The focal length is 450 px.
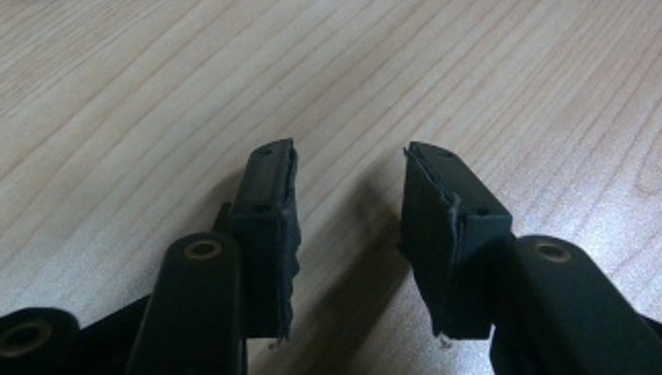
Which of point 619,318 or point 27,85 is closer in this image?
point 619,318

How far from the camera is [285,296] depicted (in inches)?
3.05

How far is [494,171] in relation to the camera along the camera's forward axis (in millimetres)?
118

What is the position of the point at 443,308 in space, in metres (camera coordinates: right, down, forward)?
(0.019, 0.020, 0.077)

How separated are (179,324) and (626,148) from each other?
122 mm

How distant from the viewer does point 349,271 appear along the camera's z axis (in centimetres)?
10.8

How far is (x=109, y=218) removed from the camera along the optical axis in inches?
4.24

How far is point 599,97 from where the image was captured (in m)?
0.127

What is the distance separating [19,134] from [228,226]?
0.077 meters

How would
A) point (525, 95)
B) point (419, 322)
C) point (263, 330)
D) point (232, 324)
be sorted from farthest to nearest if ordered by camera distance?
1. point (525, 95)
2. point (419, 322)
3. point (263, 330)
4. point (232, 324)

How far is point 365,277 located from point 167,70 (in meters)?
0.078

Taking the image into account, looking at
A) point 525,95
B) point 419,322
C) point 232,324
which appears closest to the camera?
point 232,324

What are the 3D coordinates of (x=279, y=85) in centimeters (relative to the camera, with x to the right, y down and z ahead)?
(-1.4, -2.8, 12.2)

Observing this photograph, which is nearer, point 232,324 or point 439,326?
point 232,324

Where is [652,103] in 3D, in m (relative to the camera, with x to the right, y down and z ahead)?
(0.090, -0.024, 0.127)

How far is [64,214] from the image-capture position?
0.107 metres

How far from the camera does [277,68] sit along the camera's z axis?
0.123 metres

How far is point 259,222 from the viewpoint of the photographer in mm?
71

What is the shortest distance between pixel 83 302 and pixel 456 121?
0.104 m

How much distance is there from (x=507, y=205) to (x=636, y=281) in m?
0.034

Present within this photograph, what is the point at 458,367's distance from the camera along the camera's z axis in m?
0.103

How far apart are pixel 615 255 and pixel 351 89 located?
0.078m

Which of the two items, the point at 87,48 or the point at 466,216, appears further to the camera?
the point at 87,48
